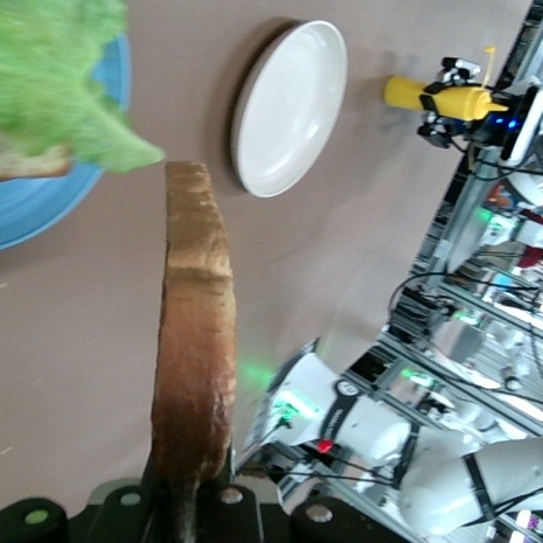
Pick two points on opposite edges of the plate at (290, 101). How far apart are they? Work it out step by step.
True span ≈ 19.9 cm
Edges: (251, 191), (326, 23)
Span in the image = √((326 - 251)² + (191 - 23)²) = 184 px
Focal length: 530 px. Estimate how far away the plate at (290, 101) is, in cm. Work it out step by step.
Depth = focal length × true span / span in the image = 530 × 19.9 / 184 = 57.3 cm
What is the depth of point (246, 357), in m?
0.909
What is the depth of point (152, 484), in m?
0.125
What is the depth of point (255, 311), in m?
0.844
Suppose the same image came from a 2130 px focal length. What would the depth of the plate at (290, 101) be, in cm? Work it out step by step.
Depth = focal length × true span / span in the image = 2130 × 19.9 / 184 = 230.4 cm
